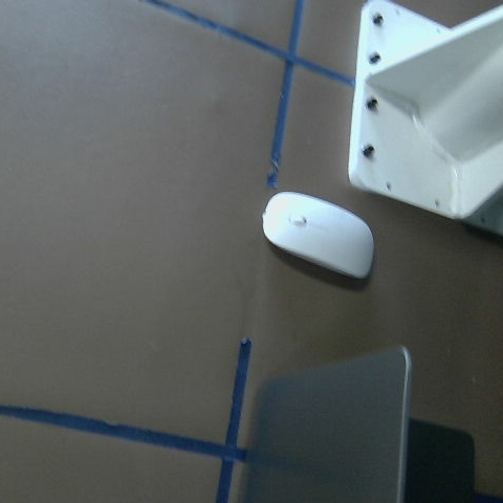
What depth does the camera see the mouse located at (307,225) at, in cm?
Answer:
Approximately 43.2 centimeters
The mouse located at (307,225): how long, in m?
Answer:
Approximately 0.110 meters
